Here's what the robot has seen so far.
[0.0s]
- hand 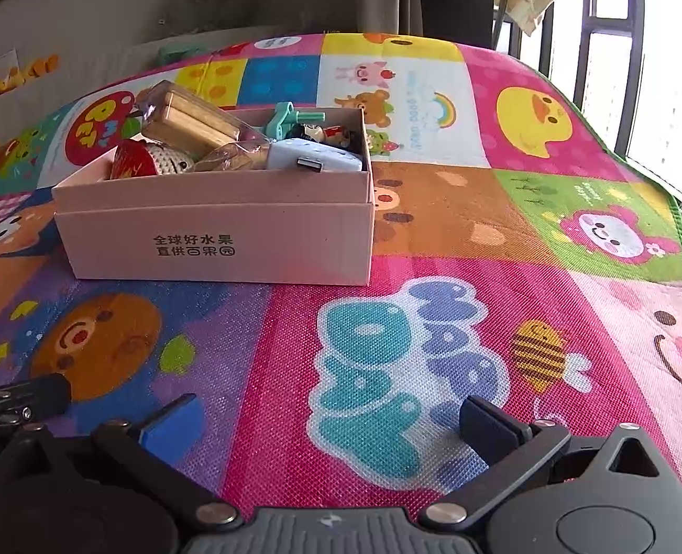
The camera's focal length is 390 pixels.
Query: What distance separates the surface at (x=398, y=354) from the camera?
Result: 181 millimeters from the camera.
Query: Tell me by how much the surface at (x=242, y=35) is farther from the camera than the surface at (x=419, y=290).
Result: 779 millimeters more distance.
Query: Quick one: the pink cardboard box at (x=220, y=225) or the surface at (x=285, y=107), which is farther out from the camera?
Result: Farther: the surface at (x=285, y=107)
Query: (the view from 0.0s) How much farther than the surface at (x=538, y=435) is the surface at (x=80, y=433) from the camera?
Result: Something like 54 millimeters.
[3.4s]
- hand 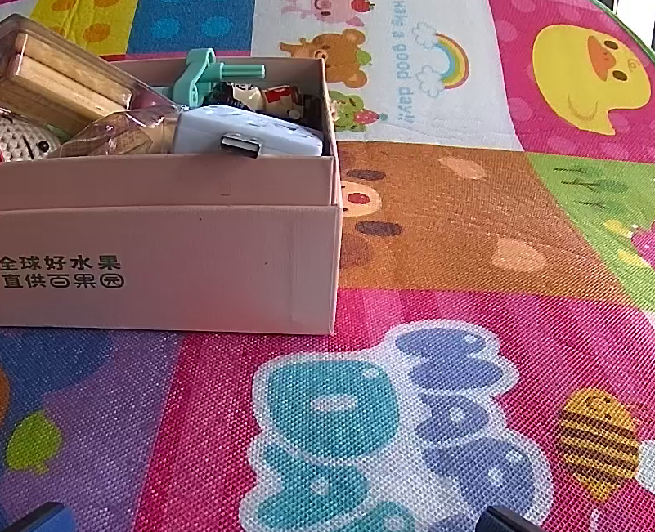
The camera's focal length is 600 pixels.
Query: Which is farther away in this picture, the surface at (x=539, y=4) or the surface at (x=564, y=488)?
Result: The surface at (x=539, y=4) is the farther one.
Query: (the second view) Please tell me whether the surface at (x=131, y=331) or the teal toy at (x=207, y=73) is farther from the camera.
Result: The teal toy at (x=207, y=73) lies farther out.
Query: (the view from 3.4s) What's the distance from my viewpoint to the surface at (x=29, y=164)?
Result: That's 188 millimeters.
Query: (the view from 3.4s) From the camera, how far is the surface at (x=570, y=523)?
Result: Around 153 millimeters.
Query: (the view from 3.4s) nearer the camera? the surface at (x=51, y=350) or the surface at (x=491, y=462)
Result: The surface at (x=491, y=462) is closer to the camera.
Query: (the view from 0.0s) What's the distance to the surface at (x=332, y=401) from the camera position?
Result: Depth: 159 millimeters.
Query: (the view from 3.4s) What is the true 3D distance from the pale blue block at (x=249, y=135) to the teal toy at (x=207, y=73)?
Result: Somewhere around 161 millimeters.
